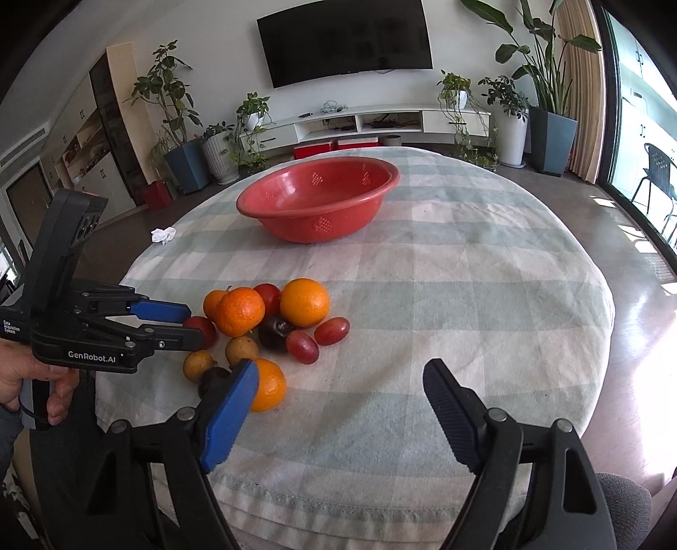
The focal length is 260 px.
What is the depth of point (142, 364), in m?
0.201
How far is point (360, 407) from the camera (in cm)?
15.3
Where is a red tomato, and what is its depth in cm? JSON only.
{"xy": [203, 323], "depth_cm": 20.2}
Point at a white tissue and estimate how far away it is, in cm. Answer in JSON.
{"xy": [160, 235], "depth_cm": 37.2}
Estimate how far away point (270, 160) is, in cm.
212.5
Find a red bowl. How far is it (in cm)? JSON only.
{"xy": [325, 213], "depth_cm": 23.2}
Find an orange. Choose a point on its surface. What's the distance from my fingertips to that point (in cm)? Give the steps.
Where the fingertips would meet: pixel (341, 365), depth ~ 12.9 cm
Orange: pixel (304, 302), depth ~ 19.1 cm
Forward = object depth - fingertip depth = 19.1 - 12.9 = 6.2 cm
Right of the fingertips ~ -2.7 cm
Down from the fingertips ~ -3.0 cm
Straight-line distance = sqrt(forward**2 + right**2 + down**2) = sqrt(6.2**2 + (-2.7)**2 + (-3.0)**2) = 7.4 cm
